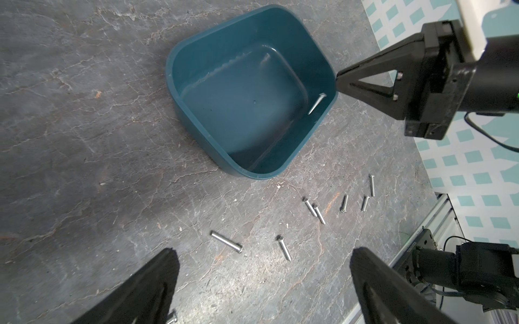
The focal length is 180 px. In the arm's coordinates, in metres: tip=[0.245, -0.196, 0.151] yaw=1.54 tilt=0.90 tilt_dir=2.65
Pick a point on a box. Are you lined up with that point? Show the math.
Box: pixel (202, 56)
Spot straight below the gripper: (205, 237)
Gap right in the image ≈ -0.030 m
Gap up in the image ≈ 0.193 m
Image right, in the arm's axes = (cos(yaw), sin(yaw)) = (cos(1.54), sin(1.54)) = (0.031, 1.000)
Image up, in the arm's axes = (-sin(yaw), cos(yaw)) = (-1.000, 0.031)
Move = gap right × image right + gap up × image up = -0.030 × (0.031, 1.000) + 0.193 × (-1.000, 0.031) = (-0.194, -0.024) m
New position = tip + move = (0.245, -0.196) + (-0.194, -0.024) = (0.051, -0.220) m
Length of the move = √((-0.194)² + (-0.024)²) = 0.195 m
Lined up (within 0.02 m)? 0.195 ≥ 0.02, so no
